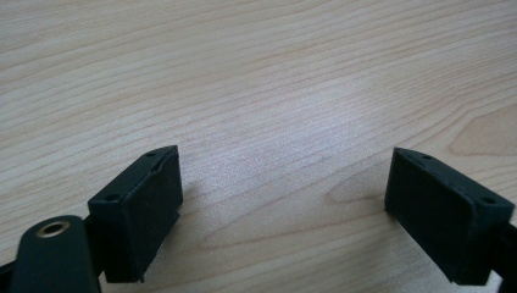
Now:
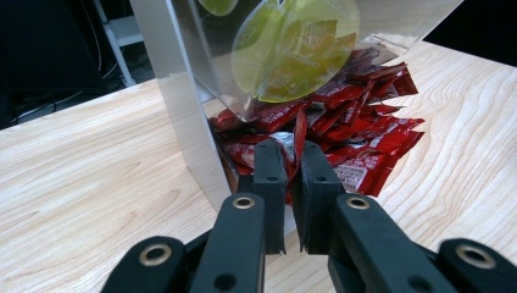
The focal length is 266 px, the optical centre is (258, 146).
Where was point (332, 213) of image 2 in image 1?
on the gripper
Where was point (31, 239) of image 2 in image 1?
out of view
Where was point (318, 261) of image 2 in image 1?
out of view
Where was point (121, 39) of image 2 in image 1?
out of view
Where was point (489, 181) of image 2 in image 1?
out of view
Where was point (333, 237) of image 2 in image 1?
on the gripper
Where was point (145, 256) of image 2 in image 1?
on the gripper
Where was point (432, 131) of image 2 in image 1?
out of view
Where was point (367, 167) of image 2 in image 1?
out of view
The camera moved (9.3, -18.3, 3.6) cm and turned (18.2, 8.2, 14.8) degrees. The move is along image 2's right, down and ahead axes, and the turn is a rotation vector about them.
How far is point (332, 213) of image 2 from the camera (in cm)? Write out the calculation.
In image 1: it moves with the camera, so can't triangulate
Depth: about 7.6 cm
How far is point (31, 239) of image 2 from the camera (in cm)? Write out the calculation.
In image 1: out of view, so can't triangulate
Depth: about 22.6 cm
